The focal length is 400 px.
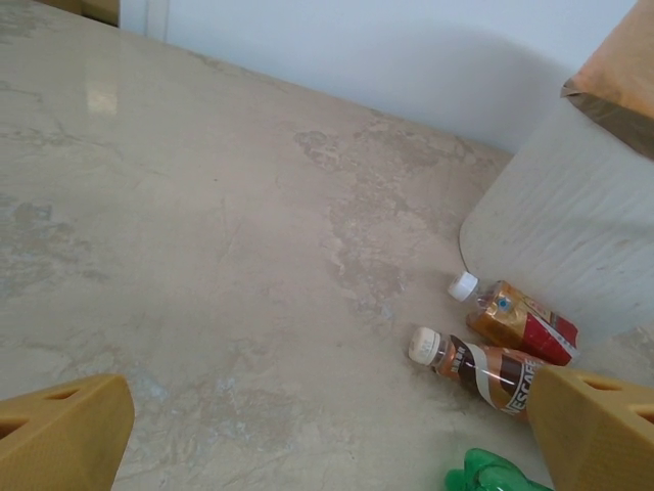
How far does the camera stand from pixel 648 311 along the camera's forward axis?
388mm

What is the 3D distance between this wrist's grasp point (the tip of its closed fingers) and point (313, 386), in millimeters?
242

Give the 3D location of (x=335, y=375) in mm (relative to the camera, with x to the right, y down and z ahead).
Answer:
(11, 112, 334)

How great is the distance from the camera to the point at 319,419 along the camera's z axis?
0.306 m

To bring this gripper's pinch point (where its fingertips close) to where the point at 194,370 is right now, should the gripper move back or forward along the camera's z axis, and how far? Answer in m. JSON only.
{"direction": "forward", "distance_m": 0.201}

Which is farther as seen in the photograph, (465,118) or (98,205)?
(465,118)

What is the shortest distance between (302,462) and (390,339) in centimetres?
14.2

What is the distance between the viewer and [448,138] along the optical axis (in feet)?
2.324

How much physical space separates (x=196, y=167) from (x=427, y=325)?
29.6 cm

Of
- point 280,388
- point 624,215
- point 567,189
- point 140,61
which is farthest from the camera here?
point 140,61

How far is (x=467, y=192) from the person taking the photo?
24.03 inches

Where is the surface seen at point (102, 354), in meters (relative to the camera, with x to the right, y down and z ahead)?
(-0.155, 0.078, 0.278)

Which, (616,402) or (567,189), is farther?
(567,189)

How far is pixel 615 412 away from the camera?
66 mm

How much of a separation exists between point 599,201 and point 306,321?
0.919 feet

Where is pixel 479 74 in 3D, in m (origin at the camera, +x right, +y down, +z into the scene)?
(0.261, -0.280, 0.657)

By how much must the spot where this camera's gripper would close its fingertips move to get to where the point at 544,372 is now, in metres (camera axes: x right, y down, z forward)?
(0.048, -0.006, -0.008)

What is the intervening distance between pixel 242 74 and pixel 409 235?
343mm

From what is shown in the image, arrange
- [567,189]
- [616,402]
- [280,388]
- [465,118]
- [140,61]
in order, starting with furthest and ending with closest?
[465,118] → [140,61] → [567,189] → [280,388] → [616,402]

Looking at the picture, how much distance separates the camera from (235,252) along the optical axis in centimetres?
37.8

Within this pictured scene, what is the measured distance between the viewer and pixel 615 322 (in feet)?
1.342

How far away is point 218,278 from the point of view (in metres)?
0.352

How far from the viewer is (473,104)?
2.293ft

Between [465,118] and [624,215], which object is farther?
[465,118]

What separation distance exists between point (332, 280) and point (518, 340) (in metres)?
0.192

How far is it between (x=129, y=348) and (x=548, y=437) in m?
0.279

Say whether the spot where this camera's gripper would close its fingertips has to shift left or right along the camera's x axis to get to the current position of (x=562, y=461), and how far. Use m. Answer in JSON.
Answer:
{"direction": "right", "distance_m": 0.048}
